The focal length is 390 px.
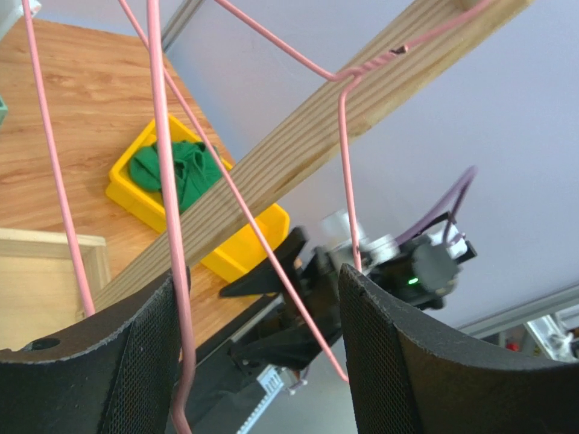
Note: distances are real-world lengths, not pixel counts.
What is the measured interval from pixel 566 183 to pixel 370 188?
359 mm

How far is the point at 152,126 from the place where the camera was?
73.7 cm

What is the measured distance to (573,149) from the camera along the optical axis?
718 millimetres

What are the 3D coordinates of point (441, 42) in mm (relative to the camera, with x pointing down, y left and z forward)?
(-102, -88, 234)

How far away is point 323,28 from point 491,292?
0.667 m

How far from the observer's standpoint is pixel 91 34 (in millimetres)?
840

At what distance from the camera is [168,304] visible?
0.112 m

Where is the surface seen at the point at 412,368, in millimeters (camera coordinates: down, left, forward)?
(29, -23, 75)

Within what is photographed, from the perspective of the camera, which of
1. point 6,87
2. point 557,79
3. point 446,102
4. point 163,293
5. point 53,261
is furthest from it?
point 446,102

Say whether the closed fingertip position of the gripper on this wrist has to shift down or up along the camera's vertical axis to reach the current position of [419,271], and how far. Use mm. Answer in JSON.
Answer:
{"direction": "down", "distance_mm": 32}

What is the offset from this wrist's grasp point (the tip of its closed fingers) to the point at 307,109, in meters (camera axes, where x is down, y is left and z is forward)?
(-0.100, -0.023, 0.145)

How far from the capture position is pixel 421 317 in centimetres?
9.8

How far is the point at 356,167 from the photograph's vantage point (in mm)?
903

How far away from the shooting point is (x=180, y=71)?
1.060 meters

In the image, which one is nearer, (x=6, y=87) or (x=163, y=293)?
(x=163, y=293)

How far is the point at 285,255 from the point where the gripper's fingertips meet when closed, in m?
0.288

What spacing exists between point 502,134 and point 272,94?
0.505m

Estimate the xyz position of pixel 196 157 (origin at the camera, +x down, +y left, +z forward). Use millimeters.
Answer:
(-113, 176, 733)

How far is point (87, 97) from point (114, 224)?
28.5cm

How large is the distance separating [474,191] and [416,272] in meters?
0.499

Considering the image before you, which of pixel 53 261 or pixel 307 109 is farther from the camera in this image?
pixel 53 261

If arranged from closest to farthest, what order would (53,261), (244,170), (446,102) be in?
(244,170) < (53,261) < (446,102)

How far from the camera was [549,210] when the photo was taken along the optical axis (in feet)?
2.477

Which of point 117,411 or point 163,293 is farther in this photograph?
point 163,293

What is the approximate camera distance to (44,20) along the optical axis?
0.754m

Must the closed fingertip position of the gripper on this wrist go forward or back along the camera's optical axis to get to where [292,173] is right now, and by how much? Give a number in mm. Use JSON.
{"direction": "forward", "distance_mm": 148}

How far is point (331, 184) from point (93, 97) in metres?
0.543
